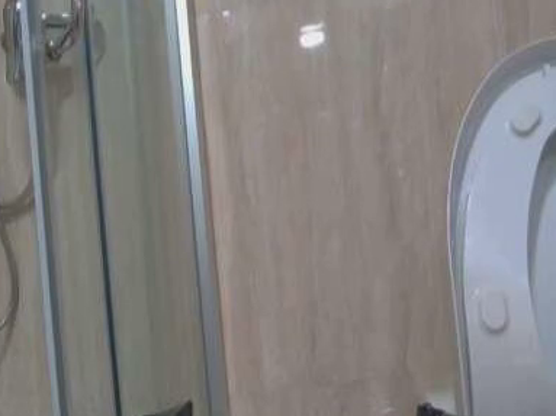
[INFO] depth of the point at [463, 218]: 631 mm
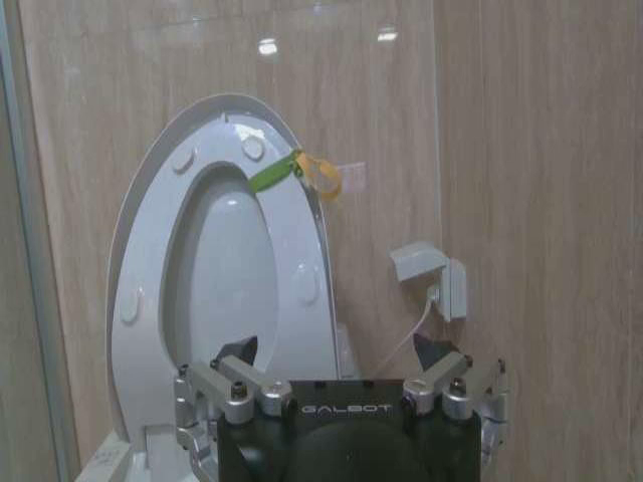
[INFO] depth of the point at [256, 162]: 564 mm
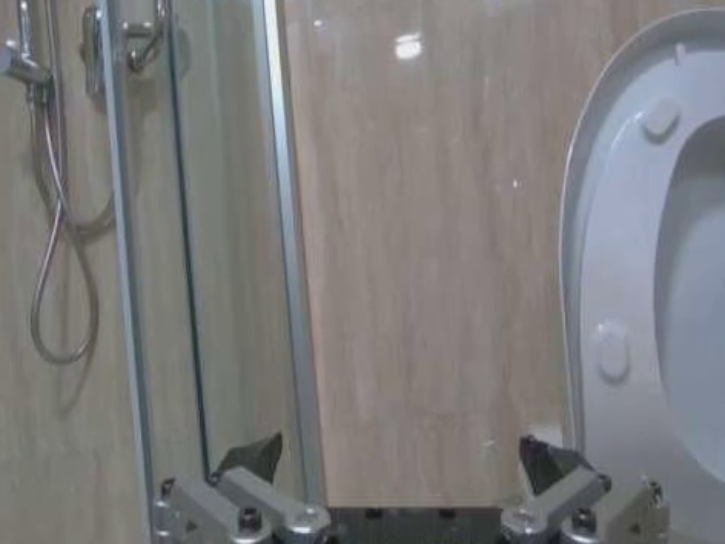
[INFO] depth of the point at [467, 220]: 930 mm
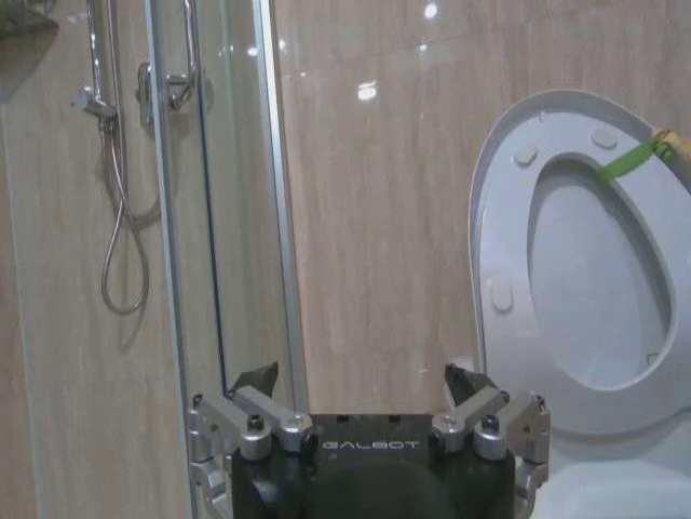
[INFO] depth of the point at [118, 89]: 1055 mm
